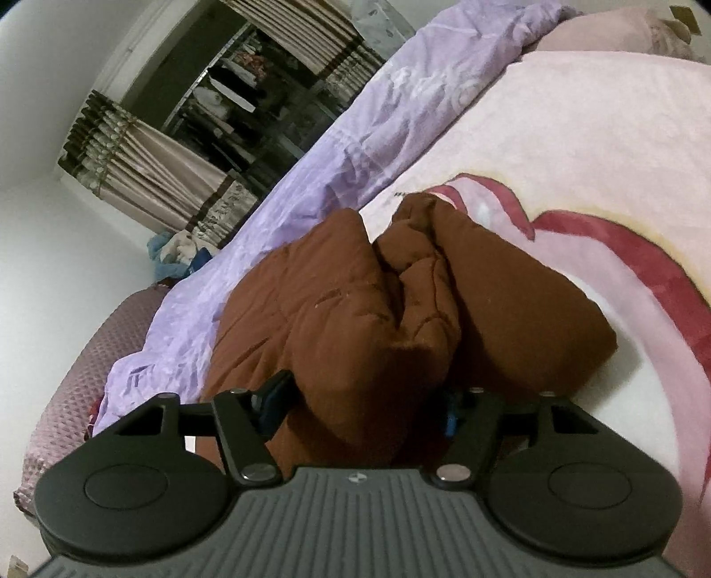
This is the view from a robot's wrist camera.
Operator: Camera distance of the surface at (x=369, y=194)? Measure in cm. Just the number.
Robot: 53.9
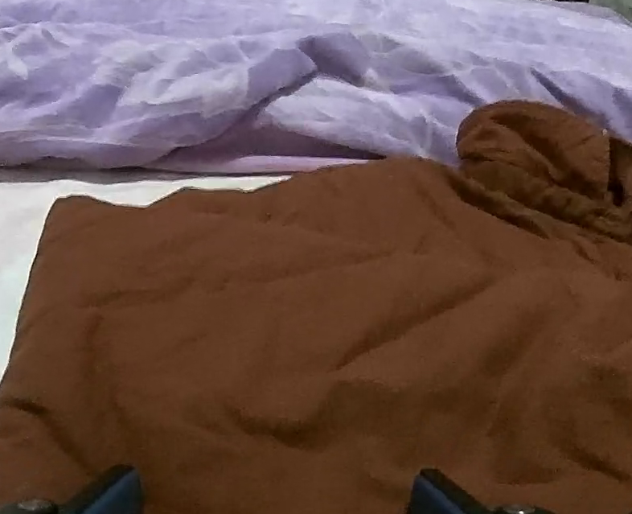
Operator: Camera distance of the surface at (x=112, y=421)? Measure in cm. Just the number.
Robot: 15.8
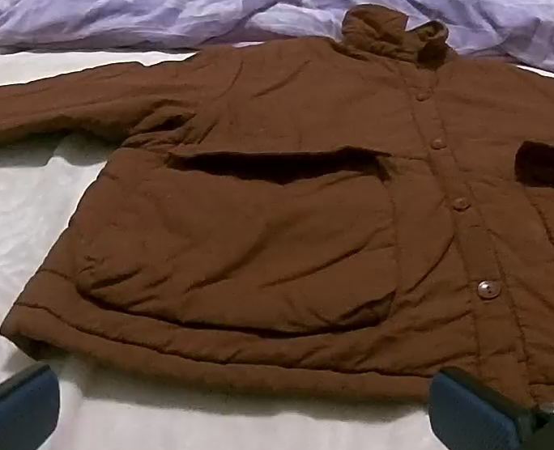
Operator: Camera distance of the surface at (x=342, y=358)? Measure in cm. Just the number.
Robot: 32.1
